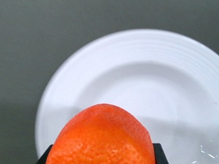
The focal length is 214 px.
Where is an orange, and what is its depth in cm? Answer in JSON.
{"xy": [101, 156], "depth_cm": 11.6}
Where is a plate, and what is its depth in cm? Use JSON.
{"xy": [173, 85], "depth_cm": 22.7}
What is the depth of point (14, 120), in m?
0.257
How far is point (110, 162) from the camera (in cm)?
11.6
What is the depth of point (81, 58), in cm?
21.1
